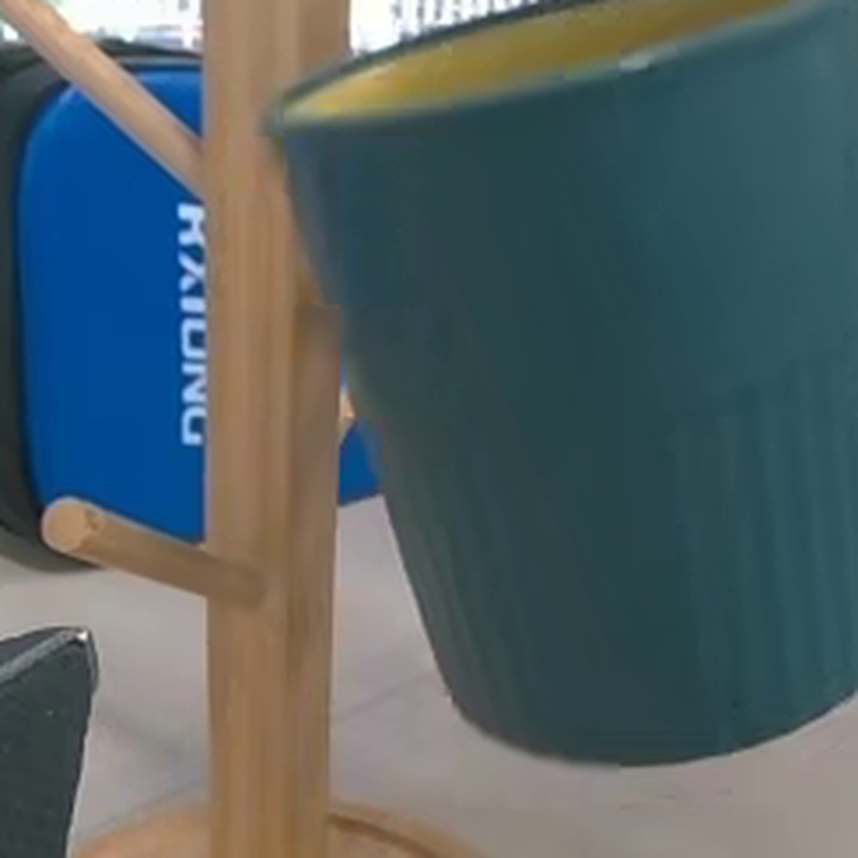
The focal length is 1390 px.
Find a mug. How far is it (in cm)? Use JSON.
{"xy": [586, 215], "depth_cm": 16.7}
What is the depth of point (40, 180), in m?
0.469
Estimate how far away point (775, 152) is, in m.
0.170
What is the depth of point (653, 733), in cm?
20.7
